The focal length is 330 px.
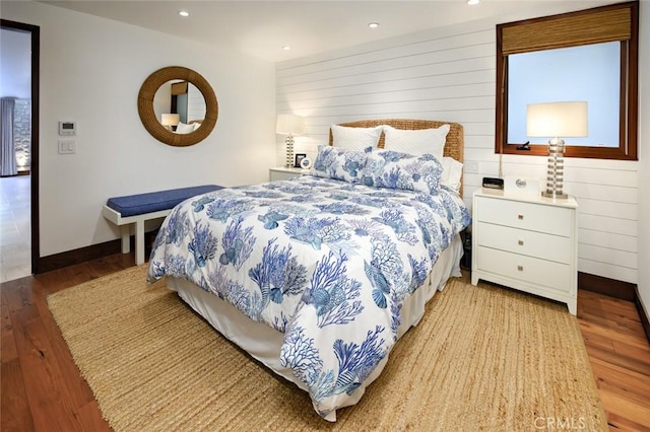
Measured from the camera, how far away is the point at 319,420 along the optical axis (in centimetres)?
141

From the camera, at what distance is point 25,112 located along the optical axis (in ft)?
31.2

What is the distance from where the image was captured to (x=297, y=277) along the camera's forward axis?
1.46 m

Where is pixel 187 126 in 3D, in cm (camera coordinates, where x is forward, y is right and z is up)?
(392, -162, 106)

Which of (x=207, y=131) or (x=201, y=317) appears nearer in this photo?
(x=201, y=317)

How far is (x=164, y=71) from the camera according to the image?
3.59 m

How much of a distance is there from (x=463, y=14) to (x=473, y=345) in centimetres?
274

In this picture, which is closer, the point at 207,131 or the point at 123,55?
the point at 123,55

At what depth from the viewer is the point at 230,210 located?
1.98 meters

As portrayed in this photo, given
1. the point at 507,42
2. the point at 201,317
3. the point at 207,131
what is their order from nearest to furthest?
1. the point at 201,317
2. the point at 507,42
3. the point at 207,131

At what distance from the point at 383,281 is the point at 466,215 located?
1.71 meters

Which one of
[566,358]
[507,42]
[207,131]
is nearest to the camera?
[566,358]

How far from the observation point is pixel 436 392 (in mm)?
1560

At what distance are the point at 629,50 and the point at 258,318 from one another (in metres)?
3.18

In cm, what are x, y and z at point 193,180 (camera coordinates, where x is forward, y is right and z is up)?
(407, -161, 44)

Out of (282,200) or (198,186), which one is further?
(198,186)

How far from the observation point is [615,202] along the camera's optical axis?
2.53 m

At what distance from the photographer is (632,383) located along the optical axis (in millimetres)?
1634

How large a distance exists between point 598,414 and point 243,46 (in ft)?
14.7

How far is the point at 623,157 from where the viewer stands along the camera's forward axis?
2.49 metres

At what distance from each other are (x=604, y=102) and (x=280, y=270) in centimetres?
284

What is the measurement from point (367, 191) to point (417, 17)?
5.68 ft

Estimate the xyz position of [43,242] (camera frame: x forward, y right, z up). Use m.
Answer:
(3.00, -2.54, -0.24)
